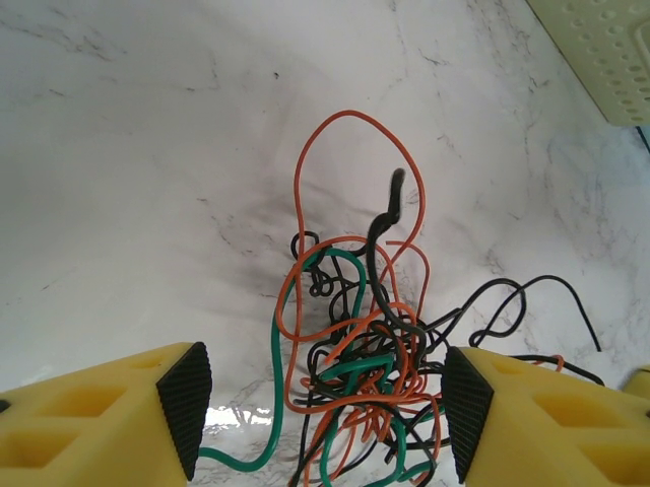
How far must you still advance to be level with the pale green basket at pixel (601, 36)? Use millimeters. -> 220 mm
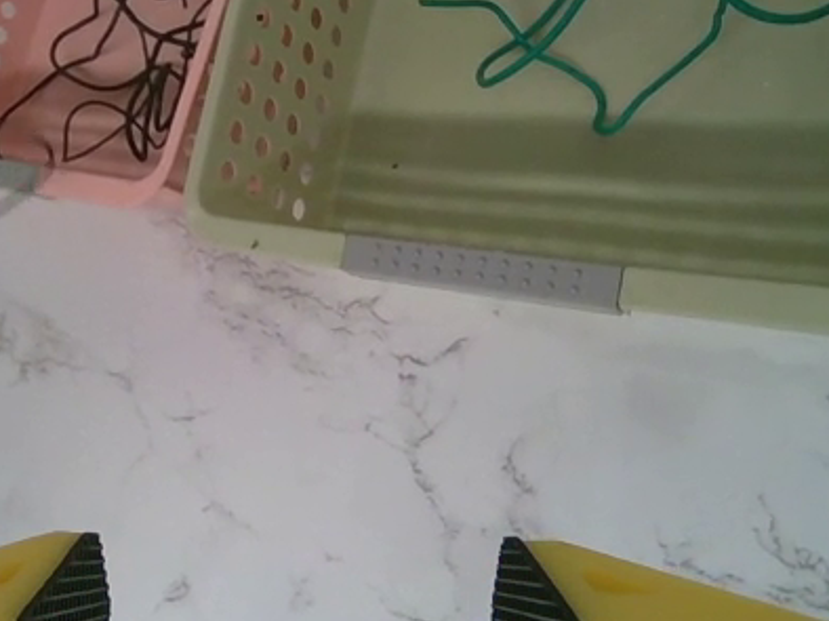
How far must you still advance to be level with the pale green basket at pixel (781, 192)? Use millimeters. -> 180 mm
